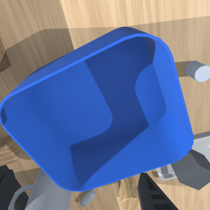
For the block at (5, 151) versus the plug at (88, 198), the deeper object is the plug.
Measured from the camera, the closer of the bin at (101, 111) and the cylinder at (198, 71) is the cylinder.
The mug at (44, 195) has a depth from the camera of 27.5 cm.
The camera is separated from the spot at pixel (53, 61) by 23.1 cm.
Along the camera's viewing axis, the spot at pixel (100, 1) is 20.2 cm out.
